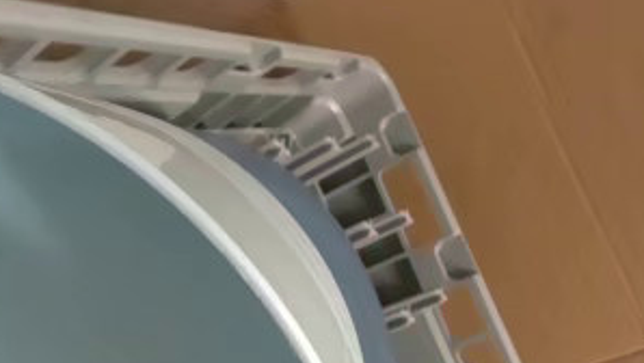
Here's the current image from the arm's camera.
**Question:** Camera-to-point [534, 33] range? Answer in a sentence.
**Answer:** The z-distance from the camera to point [534, 33] is 54.0 centimetres.

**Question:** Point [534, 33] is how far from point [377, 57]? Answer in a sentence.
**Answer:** The distance from point [377, 57] to point [534, 33] is 13.5 centimetres.

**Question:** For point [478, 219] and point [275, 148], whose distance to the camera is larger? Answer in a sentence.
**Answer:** Of point [478, 219] and point [275, 148], the one with the larger depth is point [478, 219].

